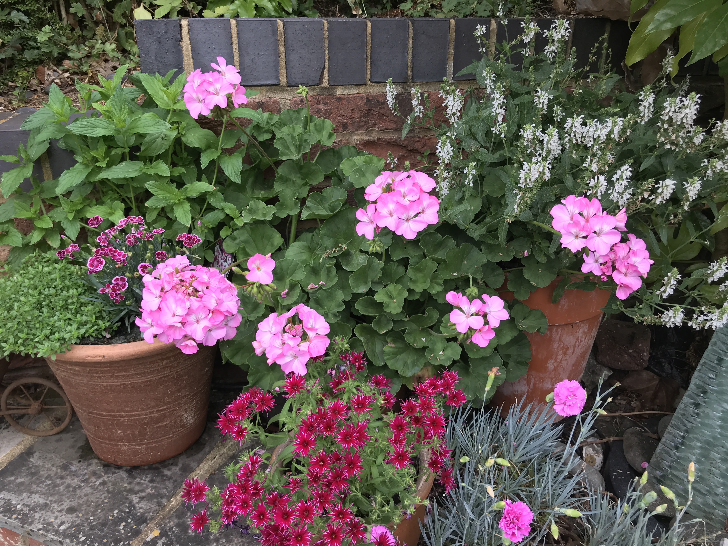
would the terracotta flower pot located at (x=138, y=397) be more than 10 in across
Nope
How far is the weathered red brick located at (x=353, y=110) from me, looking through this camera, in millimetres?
Roughly 1025 mm
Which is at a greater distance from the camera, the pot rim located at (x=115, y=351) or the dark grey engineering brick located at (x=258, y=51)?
The dark grey engineering brick
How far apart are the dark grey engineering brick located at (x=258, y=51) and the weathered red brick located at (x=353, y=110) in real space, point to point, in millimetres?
Roughly 174 mm
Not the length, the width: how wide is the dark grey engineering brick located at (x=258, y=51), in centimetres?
Roughly 6.0 cm
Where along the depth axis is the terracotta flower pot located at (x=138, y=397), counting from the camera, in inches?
Roughly 34.6 in
